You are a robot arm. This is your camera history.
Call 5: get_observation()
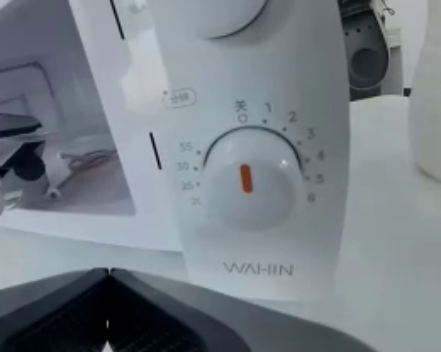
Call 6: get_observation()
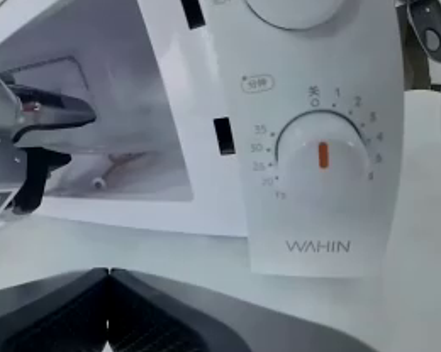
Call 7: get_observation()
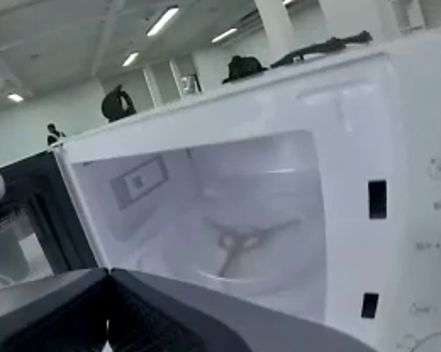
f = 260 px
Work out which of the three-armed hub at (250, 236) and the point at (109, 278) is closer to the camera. point at (109, 278)
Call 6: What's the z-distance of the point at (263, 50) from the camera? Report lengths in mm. 107
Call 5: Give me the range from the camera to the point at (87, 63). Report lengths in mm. 367
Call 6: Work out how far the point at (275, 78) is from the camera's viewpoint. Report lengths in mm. 112
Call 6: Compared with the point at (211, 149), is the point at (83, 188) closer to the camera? no
